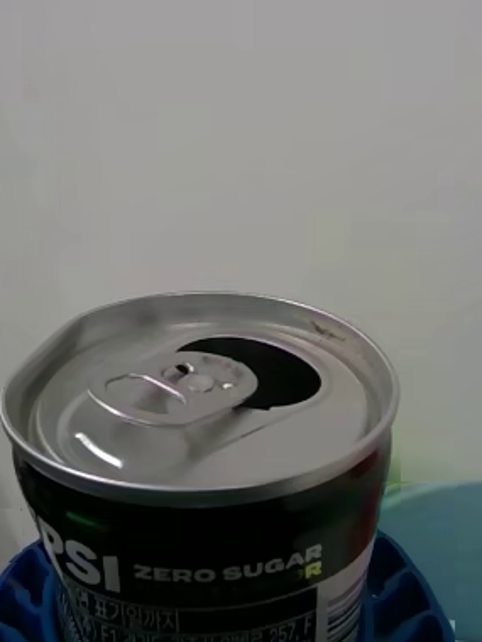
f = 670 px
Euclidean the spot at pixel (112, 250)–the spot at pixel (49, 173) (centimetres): 16.1
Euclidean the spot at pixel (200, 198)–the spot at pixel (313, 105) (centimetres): 16.6
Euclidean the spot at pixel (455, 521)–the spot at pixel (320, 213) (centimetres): 24.0
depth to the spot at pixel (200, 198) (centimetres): 62.4
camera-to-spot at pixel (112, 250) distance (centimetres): 77.5
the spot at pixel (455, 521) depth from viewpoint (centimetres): 43.1
